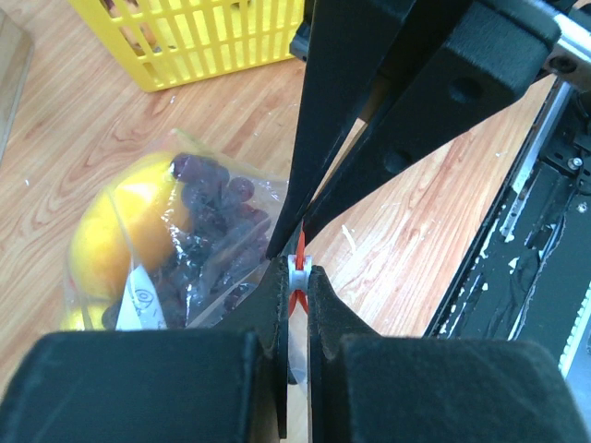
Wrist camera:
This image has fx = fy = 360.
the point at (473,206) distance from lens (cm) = 38.8
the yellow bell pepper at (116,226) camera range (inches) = 7.9
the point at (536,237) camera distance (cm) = 38.5
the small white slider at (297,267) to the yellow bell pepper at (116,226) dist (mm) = 122
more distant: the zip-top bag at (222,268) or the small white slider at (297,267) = zip-top bag
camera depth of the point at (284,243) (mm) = 151
